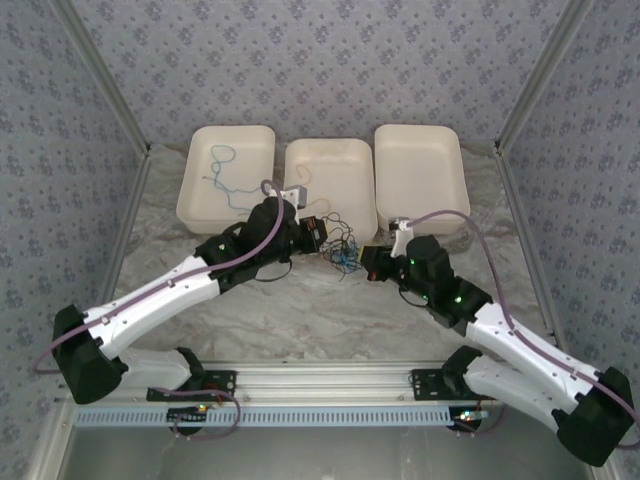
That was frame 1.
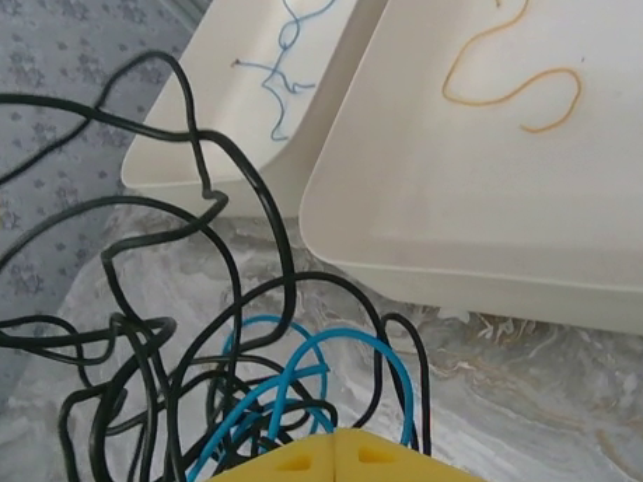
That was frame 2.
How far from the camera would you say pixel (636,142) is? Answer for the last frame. 12.1 inches, roughly.
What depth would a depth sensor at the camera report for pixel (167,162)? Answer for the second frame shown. Looks like 23.2 inches.
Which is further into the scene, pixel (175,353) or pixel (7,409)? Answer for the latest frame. The farther one is pixel (7,409).
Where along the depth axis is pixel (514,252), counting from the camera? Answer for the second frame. Looks like 12.7 inches.
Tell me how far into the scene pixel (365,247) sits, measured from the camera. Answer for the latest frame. Roughly 14.8 inches from the viewpoint.
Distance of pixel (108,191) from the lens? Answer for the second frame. Roughly 30.7 inches.
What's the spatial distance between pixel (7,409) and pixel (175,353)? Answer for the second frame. About 11.3 inches.
